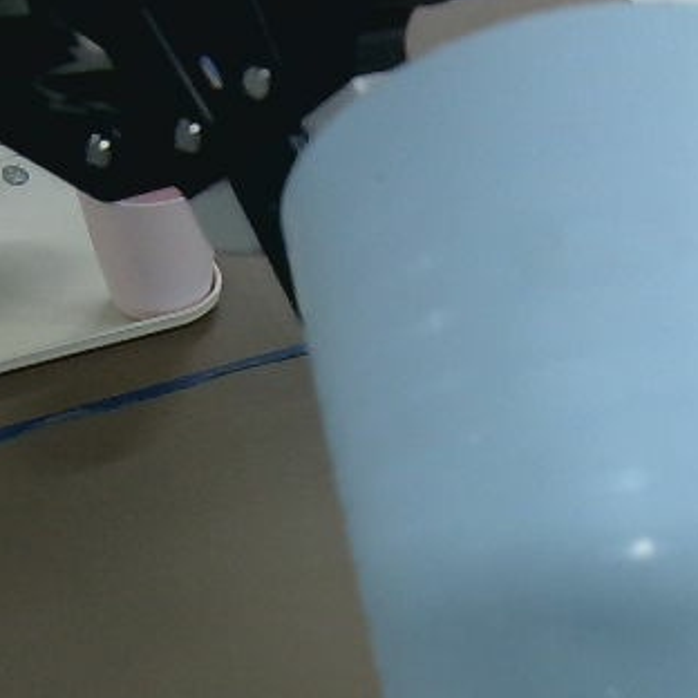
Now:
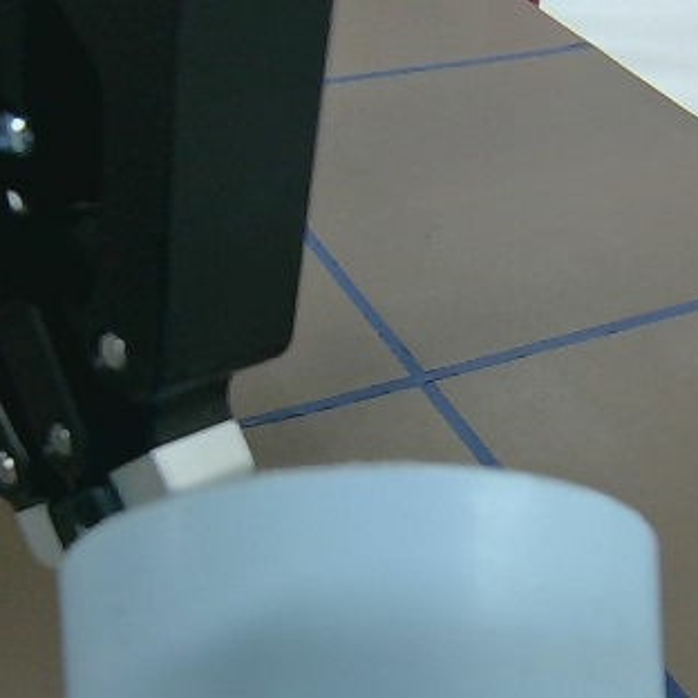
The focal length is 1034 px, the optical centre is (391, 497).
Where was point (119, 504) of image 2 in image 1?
moved
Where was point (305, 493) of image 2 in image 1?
moved
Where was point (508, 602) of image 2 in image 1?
moved
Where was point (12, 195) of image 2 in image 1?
moved
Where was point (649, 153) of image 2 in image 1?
hidden
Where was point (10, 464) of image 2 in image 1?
moved
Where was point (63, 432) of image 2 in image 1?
moved
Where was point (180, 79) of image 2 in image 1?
moved
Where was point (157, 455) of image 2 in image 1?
moved
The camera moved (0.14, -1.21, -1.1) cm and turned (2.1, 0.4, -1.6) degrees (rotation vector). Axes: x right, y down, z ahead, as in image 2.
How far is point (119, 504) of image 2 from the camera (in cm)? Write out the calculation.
Same point in image 1: it moved, so can't triangulate
Estimated depth ≈ 15.3 cm
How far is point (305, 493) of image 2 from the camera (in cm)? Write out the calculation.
Same point in image 1: it moved, so can't triangulate
Estimated depth ≈ 11.0 cm
